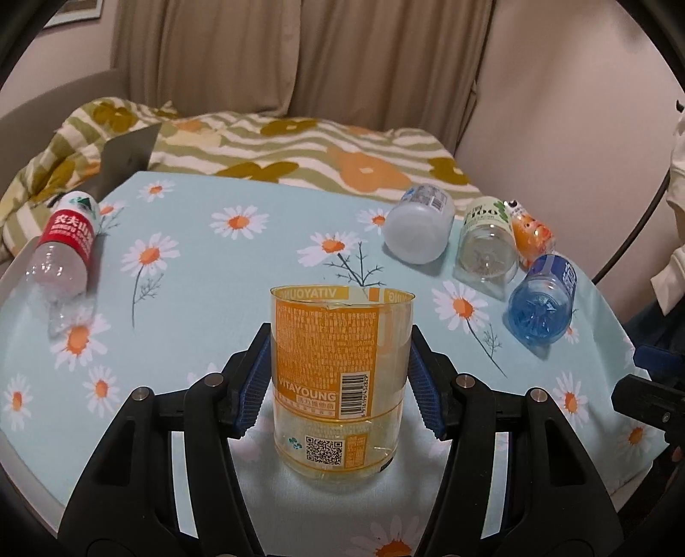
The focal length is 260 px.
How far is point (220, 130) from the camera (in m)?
0.93
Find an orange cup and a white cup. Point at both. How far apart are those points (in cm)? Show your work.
Orange cup: at (531, 234), depth ≈ 26.2 cm
White cup: at (420, 227), depth ≈ 21.8 cm
Offset across the image ≈ 16.6 cm
Depth offset = 26.2 - 21.8 = 4.4 cm
Total distance = √(offset across the image² + depth offset²) = √(16.6² + 4.4²) = 17.2 cm
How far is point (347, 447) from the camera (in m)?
0.08
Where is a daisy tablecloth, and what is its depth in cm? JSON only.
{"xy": [214, 266], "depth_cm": 20.1}
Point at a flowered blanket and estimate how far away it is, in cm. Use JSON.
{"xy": [300, 150], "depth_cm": 78.5}
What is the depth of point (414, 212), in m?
0.22
